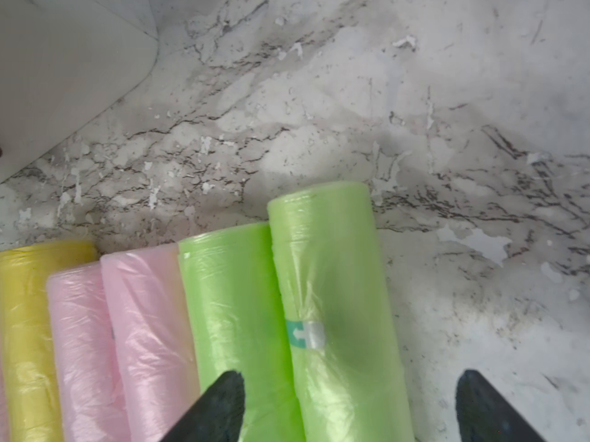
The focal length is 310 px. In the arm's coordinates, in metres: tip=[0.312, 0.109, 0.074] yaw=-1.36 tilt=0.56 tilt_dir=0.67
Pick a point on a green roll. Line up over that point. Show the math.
Green roll: at (350, 384)
Going straight down, the gripper lands at: (361, 355)
Error right in the image ≈ -0.004 m
Error up in the image ≈ -0.010 m
Image right, in the arm's axes = (cos(yaw), sin(yaw)) = (cos(-1.36), sin(-1.36)) = (0.209, -0.978)
Image up, in the arm's axes = (-sin(yaw), cos(yaw)) = (0.978, 0.209)
Move = error right × image right + error up × image up = -0.004 × (0.209, -0.978) + (-0.010) × (0.978, 0.209) = (-0.011, 0.002) m
New position = tip + move = (0.312, 0.109) + (-0.011, 0.002) = (0.301, 0.111) m
Distance to move = √((-0.011)² + 0.002²) = 0.011 m
Lined up to begin with (within 0.02 m)? 0.011 < 0.02, so yes
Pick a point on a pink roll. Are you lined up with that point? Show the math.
Pink roll: at (86, 359)
Going straight down, the gripper lands at: (361, 355)
Error right in the image ≈ -0.149 m
Error up in the image ≈ -0.018 m
Image right, in the arm's axes = (cos(yaw), sin(yaw)) = (cos(-1.36), sin(-1.36)) = (0.209, -0.978)
Image up, in the arm's axes = (-sin(yaw), cos(yaw)) = (0.978, 0.209)
Move = error right × image right + error up × image up = -0.149 × (0.209, -0.978) + (-0.018) × (0.978, 0.209) = (-0.049, 0.142) m
New position = tip + move = (0.312, 0.109) + (-0.049, 0.142) = (0.263, 0.251) m
Distance to move = √((-0.049)² + 0.142²) = 0.150 m
Lined up (within 0.02 m)? 0.150 ≥ 0.02, so no
